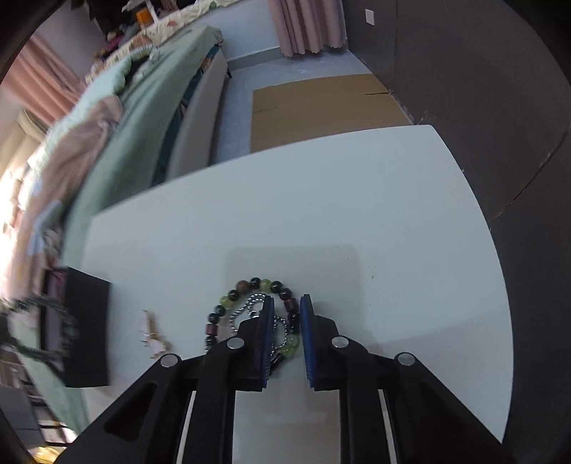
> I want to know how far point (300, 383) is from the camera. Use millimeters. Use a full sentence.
From where the picture was taken, point (300, 383) is about 117 mm away.
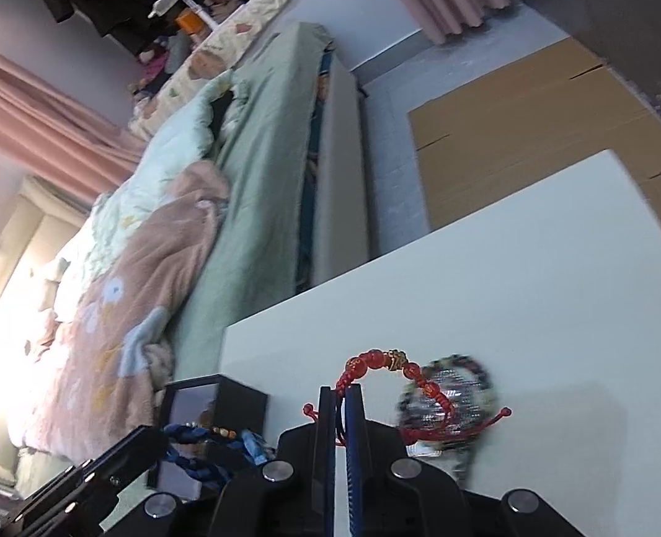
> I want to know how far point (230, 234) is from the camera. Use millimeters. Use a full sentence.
From where the picture was taken, point (230, 234) is about 619 mm away.
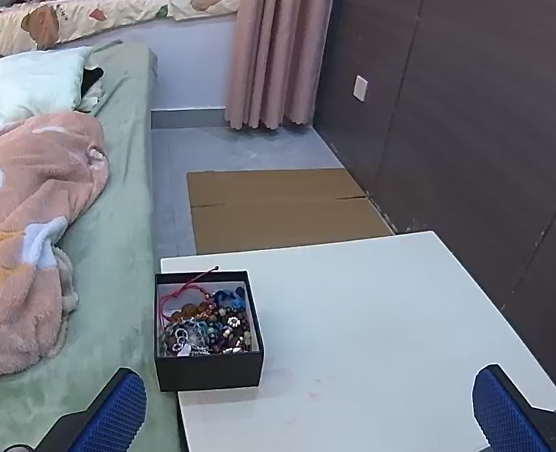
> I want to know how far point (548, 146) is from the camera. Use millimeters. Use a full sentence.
From where the picture was taken, point (548, 146) is about 775 mm away.
